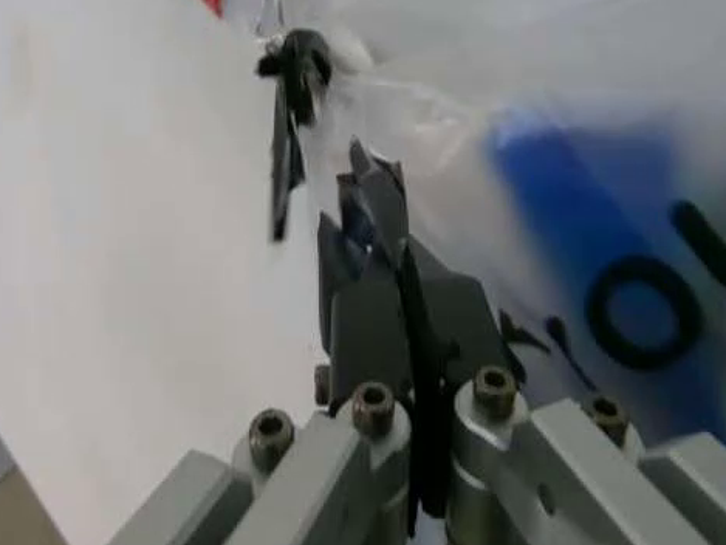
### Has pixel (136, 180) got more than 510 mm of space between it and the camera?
No

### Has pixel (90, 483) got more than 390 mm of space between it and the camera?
Yes

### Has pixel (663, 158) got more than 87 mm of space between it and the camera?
Yes

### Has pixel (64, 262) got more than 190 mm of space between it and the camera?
Yes

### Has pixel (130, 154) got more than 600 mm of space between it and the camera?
No

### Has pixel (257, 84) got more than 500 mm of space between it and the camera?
No

